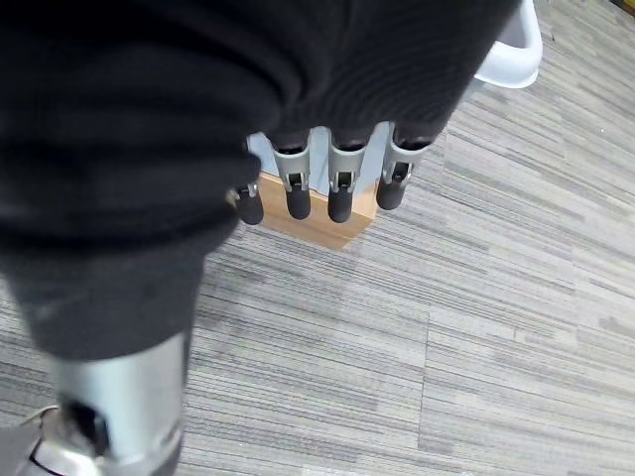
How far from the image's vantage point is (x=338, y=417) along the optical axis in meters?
0.61

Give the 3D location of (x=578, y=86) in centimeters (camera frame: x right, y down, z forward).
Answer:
(107.6, -64.9, 121.0)

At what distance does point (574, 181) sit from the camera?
3.412 ft

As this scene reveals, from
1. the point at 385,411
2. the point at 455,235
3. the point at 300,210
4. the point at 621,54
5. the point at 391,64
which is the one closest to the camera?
the point at 391,64

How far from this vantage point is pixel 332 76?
0.07 metres

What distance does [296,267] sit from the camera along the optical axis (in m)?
0.68

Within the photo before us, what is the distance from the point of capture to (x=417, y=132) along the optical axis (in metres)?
0.10

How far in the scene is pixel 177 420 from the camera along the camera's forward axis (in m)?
0.13

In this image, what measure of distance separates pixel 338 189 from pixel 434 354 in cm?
62.7

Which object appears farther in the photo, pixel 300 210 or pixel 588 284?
pixel 588 284

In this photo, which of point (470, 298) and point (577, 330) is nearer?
point (470, 298)

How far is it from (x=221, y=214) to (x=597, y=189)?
1.44 m

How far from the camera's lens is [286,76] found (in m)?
0.06

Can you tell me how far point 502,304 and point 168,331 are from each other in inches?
36.34

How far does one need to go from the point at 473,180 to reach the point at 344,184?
0.85m

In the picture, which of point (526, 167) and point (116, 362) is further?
point (526, 167)

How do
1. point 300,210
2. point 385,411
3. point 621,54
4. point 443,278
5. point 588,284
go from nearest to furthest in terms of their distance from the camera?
1. point 300,210
2. point 385,411
3. point 443,278
4. point 588,284
5. point 621,54

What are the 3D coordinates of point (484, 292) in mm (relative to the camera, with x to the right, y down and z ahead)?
(468, 100, 808)

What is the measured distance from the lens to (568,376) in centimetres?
80.9

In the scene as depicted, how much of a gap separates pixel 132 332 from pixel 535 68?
1.232 ft

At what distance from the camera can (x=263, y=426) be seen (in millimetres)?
570

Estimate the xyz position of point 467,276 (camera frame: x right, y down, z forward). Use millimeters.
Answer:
(424, 59, 806)

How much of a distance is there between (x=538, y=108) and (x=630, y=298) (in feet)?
2.25
